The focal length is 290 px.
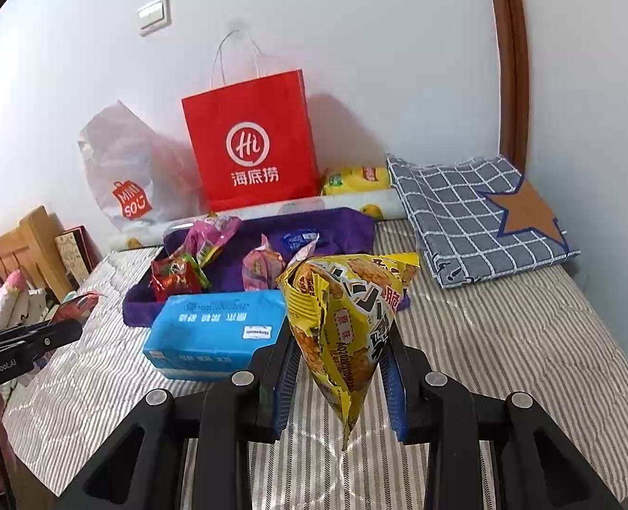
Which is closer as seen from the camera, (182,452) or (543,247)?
(182,452)

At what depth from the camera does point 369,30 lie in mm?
457

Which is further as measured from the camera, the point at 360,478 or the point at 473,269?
the point at 473,269

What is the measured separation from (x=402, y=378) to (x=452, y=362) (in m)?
0.222

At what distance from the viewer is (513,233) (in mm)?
364

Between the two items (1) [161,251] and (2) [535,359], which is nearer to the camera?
(2) [535,359]

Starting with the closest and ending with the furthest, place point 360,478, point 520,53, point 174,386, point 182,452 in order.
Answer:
point 182,452
point 360,478
point 174,386
point 520,53

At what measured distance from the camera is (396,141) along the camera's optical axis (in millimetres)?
591

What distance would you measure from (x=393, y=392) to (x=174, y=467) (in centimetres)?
6.7

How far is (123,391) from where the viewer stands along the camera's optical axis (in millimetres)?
266

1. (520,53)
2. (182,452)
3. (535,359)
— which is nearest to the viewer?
(182,452)

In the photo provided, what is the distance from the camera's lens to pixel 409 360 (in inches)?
3.25

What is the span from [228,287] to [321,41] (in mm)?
508

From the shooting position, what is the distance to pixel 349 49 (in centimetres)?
48.5

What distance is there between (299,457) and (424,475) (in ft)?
0.341

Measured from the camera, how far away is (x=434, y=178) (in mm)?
489

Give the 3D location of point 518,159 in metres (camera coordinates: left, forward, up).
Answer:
(-0.478, 0.531, 0.226)

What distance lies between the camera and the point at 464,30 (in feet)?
1.396

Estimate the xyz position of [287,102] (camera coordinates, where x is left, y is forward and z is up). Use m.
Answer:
(0.048, 0.437, 0.255)

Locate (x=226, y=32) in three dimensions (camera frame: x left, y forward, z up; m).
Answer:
(0.201, 0.464, 0.473)

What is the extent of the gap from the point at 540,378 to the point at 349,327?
10.48 inches

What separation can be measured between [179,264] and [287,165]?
0.258 metres

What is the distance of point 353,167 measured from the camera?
1.951ft
